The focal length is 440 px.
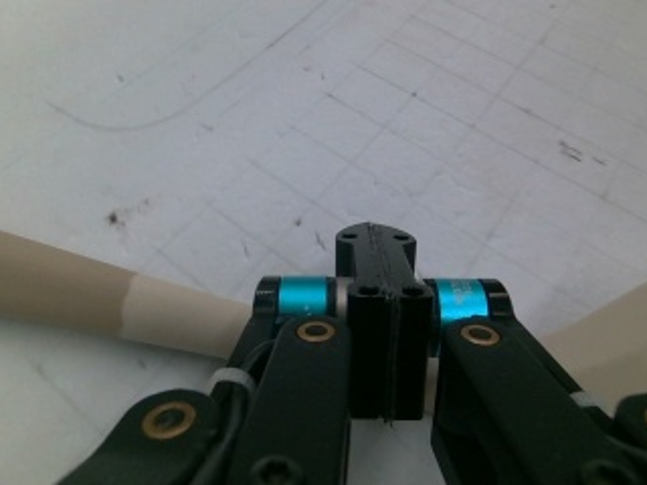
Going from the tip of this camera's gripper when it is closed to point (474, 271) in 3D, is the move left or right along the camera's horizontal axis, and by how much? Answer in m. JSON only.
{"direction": "right", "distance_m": 0.031}

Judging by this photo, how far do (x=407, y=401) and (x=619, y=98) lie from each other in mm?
151

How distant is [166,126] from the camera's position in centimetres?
14.6

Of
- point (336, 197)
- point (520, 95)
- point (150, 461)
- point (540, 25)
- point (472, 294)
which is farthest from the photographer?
point (540, 25)

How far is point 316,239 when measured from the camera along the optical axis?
12.7 centimetres

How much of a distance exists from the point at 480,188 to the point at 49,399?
0.428ft

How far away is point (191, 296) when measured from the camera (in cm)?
9.4

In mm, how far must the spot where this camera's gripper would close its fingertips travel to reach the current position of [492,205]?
50

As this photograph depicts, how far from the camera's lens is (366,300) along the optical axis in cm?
7.5

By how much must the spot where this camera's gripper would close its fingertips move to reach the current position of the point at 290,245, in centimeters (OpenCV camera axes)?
(-2.1, -0.7, 1.2)

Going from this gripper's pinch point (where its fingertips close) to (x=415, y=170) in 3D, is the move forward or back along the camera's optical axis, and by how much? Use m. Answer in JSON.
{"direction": "forward", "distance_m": 0.027}

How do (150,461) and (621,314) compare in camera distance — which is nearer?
(150,461)

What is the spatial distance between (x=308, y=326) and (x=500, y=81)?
5.33 inches

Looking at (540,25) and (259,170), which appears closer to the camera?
(259,170)

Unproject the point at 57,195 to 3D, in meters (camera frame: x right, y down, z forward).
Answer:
(-0.079, -0.014, 0.131)

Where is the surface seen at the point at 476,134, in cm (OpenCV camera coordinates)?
(5.2, -3.7, 14.9)

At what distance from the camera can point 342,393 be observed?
0.187 feet

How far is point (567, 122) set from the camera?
15.4 cm

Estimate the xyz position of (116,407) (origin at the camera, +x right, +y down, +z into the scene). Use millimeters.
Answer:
(-49, 39, 103)

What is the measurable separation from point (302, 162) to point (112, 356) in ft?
0.25

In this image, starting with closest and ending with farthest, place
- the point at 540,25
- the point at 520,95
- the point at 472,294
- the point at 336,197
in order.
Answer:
the point at 472,294
the point at 336,197
the point at 520,95
the point at 540,25

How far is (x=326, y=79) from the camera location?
0.16 m

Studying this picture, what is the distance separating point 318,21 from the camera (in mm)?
176

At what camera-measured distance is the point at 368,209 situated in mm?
132

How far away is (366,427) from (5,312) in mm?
92

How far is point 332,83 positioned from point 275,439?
0.14 metres

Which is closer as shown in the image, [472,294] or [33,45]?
[472,294]
